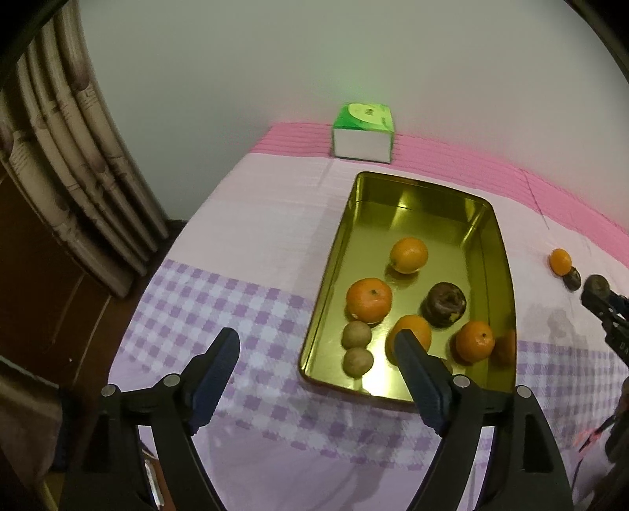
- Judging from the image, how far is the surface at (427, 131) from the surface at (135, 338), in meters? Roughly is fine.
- ~0.59 m.
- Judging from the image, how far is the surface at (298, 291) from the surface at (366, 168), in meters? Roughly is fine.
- ~0.23 m.
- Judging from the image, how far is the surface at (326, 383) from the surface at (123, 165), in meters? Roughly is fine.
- ~1.00 m.
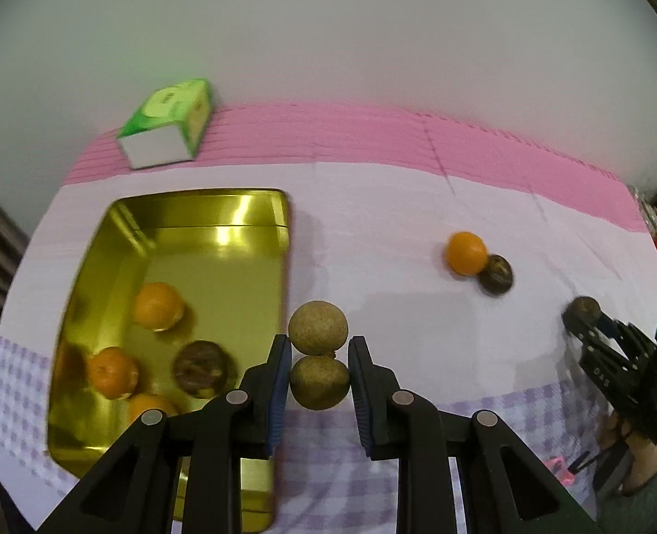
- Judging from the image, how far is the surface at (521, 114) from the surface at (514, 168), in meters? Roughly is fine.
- ~0.13 m.
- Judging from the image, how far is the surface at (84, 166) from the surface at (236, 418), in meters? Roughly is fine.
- ~0.48 m.
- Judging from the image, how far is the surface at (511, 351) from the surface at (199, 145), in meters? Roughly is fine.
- ~0.42 m.
